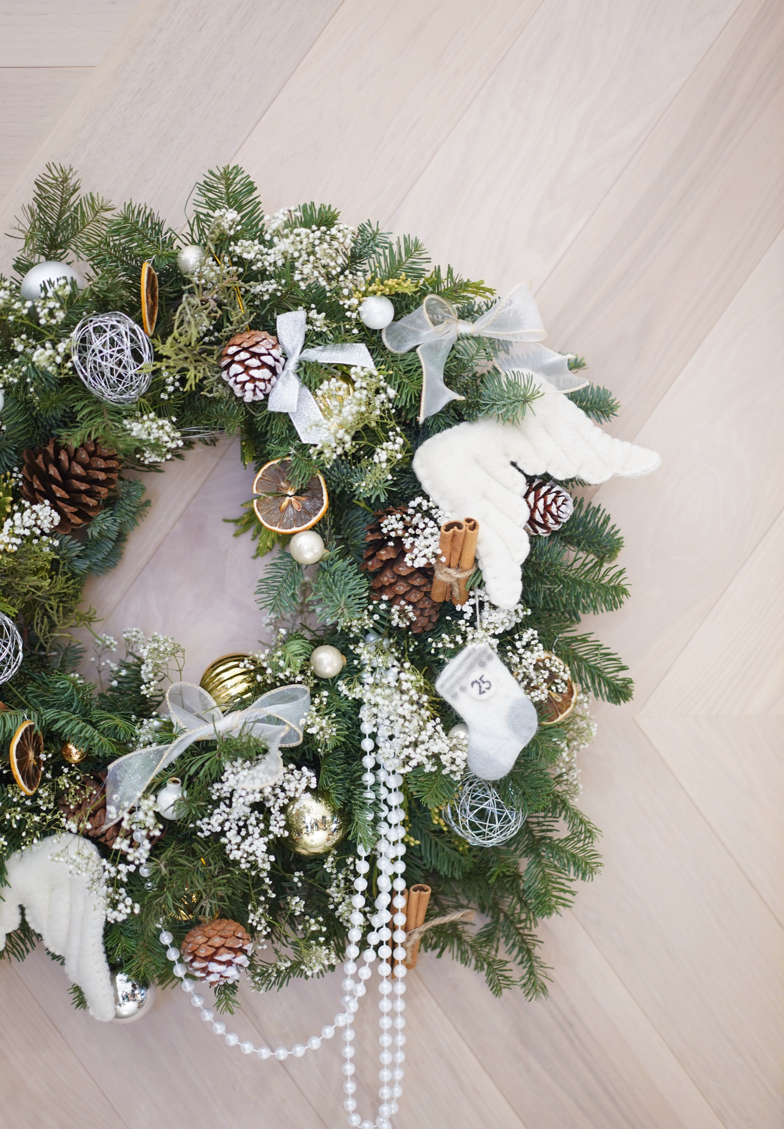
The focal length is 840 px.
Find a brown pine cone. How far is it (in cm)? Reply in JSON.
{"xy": [399, 574], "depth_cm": 57.1}
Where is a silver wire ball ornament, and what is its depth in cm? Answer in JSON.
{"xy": [112, 357], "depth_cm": 53.3}
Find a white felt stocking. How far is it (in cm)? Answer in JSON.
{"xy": [488, 709], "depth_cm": 57.6}
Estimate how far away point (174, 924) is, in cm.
58.9
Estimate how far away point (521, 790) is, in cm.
59.1
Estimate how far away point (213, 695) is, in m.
0.596
